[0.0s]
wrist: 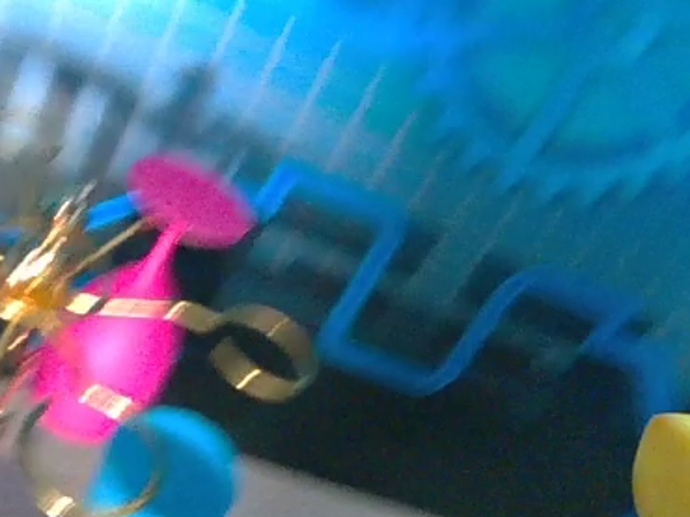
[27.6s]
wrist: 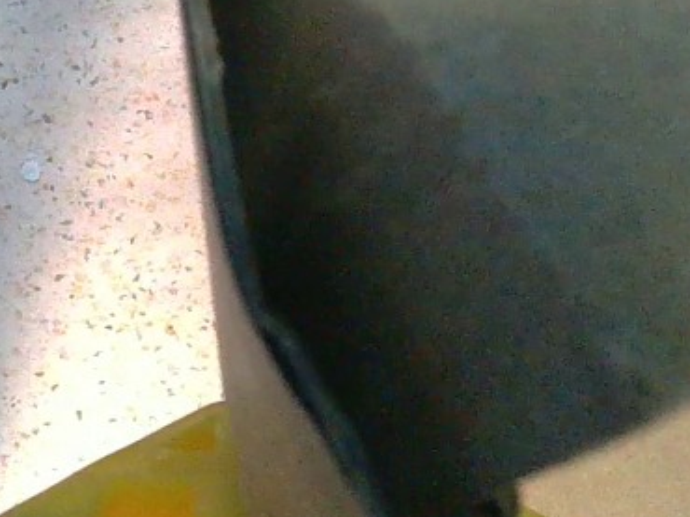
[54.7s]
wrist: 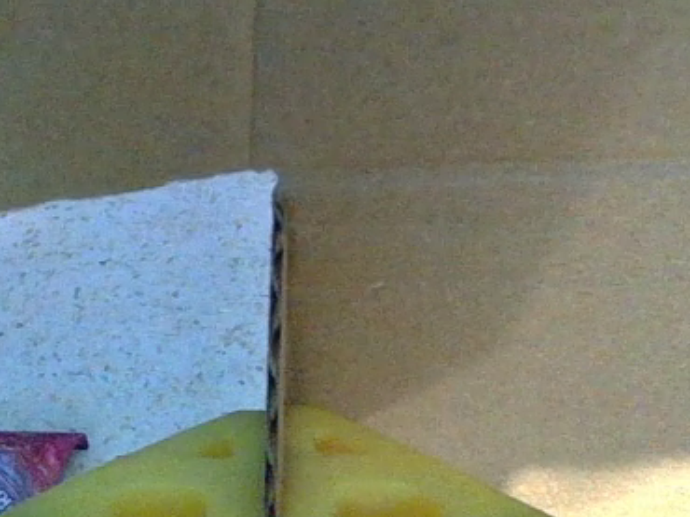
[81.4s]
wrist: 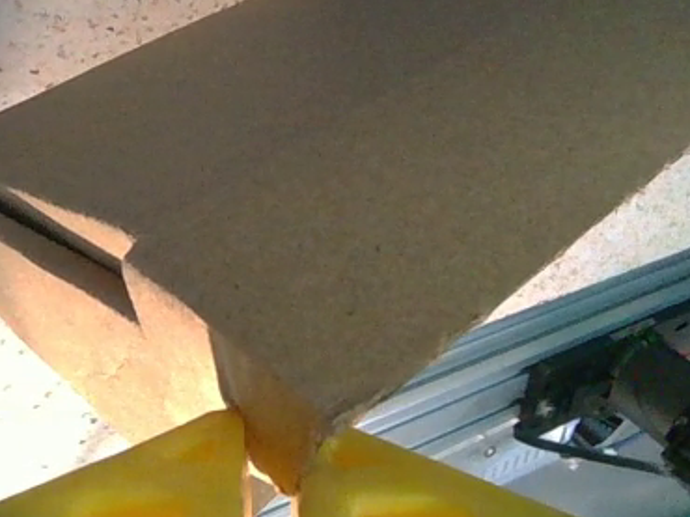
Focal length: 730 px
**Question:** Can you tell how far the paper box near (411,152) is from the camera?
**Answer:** Around 0.116 m.

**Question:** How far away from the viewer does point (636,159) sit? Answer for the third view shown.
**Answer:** Around 0.075 m.

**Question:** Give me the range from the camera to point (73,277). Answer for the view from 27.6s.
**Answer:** It's 0.263 m away.

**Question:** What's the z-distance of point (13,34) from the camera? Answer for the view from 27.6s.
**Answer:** 0.240 m or so.

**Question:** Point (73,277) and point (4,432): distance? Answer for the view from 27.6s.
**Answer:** approx 0.064 m

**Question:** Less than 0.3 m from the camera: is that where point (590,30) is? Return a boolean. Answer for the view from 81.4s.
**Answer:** True

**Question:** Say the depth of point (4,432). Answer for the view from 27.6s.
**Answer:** Its depth is about 0.267 m.

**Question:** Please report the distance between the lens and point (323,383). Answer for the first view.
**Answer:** I'd say 0.667 m.

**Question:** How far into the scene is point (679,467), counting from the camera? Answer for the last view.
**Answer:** Roughly 0.525 m from the viewpoint.

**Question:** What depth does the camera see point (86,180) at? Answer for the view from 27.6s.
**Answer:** Point (86,180) sits about 0.258 m away.

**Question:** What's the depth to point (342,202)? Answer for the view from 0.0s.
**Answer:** The camera is 0.575 m from point (342,202).

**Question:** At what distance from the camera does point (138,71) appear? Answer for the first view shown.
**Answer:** Point (138,71) sits about 0.500 m away.

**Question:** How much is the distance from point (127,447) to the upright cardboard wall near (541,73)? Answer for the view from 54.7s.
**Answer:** My estimate is 0.233 m.

